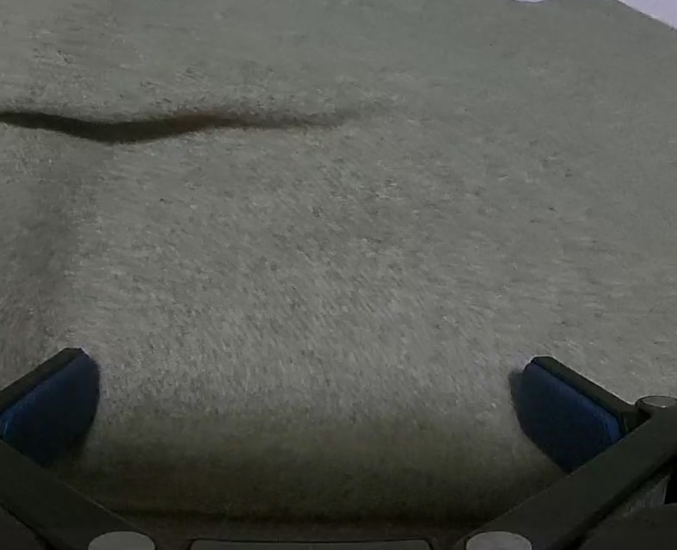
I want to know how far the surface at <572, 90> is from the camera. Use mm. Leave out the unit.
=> 248
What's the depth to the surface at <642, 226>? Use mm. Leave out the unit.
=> 207
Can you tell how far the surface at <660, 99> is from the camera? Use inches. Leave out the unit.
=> 10.2
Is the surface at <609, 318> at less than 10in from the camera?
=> yep
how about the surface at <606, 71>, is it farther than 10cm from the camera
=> yep
